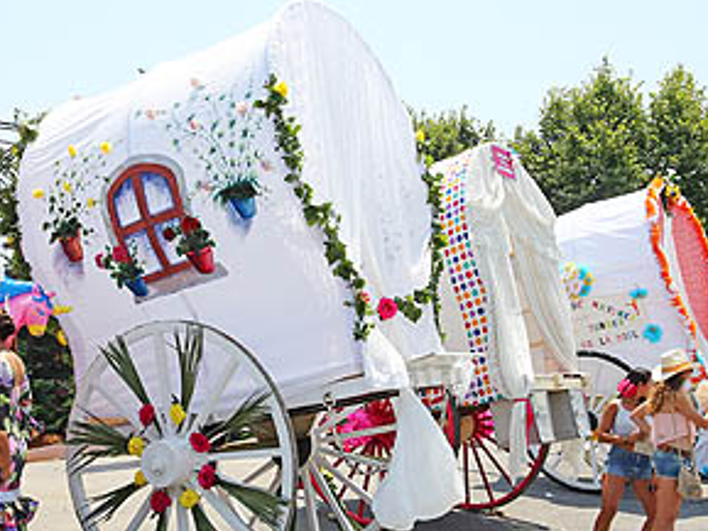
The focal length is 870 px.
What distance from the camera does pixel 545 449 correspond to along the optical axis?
8204 millimetres

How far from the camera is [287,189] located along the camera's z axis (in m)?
4.86

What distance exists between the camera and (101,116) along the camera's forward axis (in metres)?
5.69

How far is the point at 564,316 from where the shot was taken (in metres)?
8.41

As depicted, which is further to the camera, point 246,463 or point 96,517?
point 246,463

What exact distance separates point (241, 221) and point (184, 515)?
169 centimetres

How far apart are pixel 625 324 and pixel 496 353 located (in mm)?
3962

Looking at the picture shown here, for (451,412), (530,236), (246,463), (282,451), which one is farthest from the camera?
(246,463)

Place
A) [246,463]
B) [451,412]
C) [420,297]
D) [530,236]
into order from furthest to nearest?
[246,463] > [530,236] > [451,412] > [420,297]

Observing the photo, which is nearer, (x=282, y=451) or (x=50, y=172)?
(x=282, y=451)

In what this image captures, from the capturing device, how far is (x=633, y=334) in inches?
412

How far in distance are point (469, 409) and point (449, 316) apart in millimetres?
815

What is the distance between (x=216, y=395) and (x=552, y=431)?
3703mm

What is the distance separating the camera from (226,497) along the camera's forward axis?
481cm

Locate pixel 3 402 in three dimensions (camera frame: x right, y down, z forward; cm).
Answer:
(-183, 72, 436)

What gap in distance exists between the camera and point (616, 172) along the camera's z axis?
2179 cm

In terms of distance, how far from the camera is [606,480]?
684 centimetres

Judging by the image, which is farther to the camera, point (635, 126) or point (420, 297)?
point (635, 126)

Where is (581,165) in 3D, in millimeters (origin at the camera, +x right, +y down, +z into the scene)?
(5447, -2399, 22270)

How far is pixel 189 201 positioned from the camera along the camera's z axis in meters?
5.10

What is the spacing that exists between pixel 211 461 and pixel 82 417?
98cm

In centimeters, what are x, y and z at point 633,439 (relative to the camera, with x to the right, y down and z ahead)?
(203, 129, 664)

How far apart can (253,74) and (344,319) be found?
1.51 m
